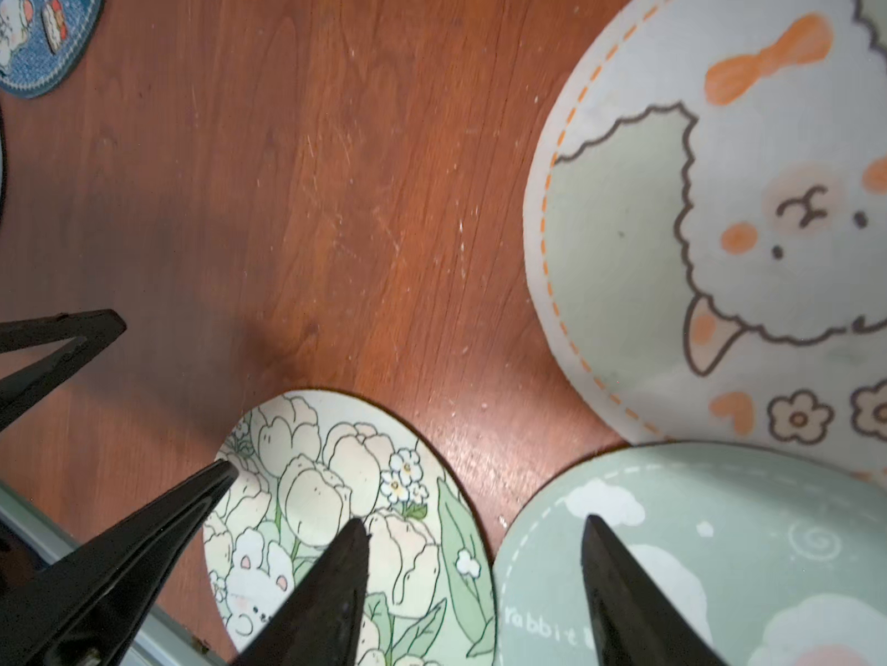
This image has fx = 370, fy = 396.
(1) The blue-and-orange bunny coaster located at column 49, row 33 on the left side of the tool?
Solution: Yes
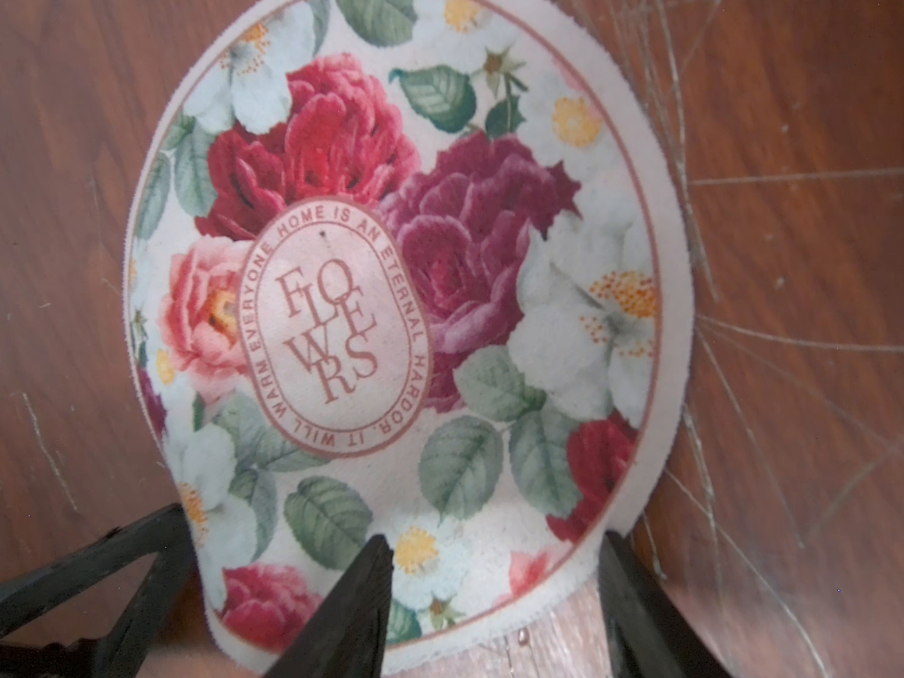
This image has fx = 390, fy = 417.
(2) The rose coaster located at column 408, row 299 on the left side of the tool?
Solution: Yes
